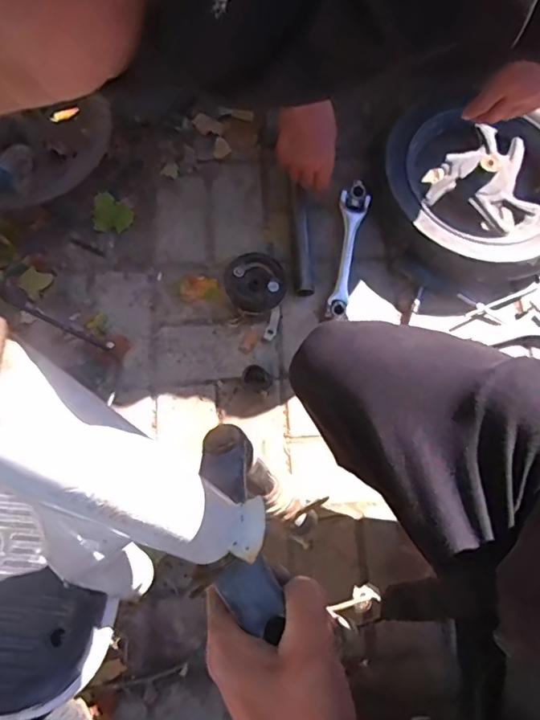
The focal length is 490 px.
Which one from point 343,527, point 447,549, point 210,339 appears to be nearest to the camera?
point 447,549

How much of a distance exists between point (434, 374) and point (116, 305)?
535 millimetres

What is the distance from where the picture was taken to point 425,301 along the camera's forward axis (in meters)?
0.811

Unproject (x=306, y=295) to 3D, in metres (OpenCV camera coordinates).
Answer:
(0.060, -0.106, 0.810)

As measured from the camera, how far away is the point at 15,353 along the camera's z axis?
0.121m

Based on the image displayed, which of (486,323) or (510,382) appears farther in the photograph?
(486,323)

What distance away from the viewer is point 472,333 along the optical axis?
825 millimetres

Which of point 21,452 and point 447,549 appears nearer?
point 21,452

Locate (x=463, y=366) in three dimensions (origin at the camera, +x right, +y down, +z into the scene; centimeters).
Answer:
(18.4, 0.6, 47.2)

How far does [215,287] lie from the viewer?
817 mm

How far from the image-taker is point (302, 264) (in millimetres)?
816

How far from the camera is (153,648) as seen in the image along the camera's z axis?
67.3 centimetres

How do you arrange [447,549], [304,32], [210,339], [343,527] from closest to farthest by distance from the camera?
1. [304,32]
2. [447,549]
3. [343,527]
4. [210,339]

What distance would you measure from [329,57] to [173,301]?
72.3 cm

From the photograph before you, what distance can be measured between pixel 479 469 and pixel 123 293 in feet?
1.983

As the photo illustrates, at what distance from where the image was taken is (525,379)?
1.457 feet

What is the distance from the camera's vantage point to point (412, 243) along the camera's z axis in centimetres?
79.2

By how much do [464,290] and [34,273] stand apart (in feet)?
2.330

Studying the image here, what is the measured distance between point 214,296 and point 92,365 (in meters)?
0.221

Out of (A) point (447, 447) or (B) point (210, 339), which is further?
(B) point (210, 339)

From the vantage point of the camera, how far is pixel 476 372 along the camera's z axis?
1.512 feet

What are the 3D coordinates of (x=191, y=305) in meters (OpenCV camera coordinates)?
(-0.129, -0.089, 0.815)

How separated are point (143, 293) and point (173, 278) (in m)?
0.056
